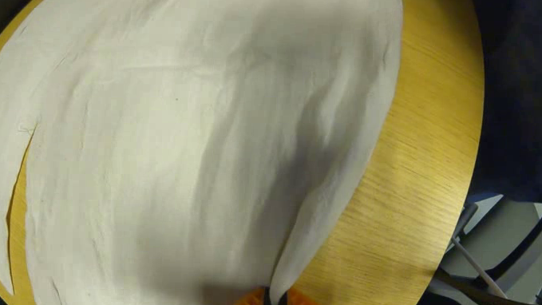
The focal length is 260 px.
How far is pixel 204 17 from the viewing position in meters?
0.146

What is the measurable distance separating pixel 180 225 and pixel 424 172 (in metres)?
0.138

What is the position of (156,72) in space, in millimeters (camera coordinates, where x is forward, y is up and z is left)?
(141, 59, 71)

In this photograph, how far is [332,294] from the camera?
11.7 cm

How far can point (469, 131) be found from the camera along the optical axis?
0.126m

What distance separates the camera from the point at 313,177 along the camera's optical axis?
12.7 cm

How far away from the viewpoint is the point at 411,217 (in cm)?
12.1

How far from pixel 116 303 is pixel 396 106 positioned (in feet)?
0.738

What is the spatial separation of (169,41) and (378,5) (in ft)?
0.474

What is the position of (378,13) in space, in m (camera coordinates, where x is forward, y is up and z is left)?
(0.140, 0.111, -0.072)

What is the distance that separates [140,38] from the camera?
0.481ft

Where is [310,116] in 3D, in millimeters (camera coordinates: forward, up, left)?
(131, 21, -20)

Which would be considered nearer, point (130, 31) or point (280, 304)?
point (280, 304)

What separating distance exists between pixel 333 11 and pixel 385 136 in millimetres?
99

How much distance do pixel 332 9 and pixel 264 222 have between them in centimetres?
15.6

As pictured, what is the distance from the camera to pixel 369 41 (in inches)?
5.38

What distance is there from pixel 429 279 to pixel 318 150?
11.3 cm

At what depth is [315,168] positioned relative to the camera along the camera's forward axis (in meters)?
0.127

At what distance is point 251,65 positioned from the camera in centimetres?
13.8
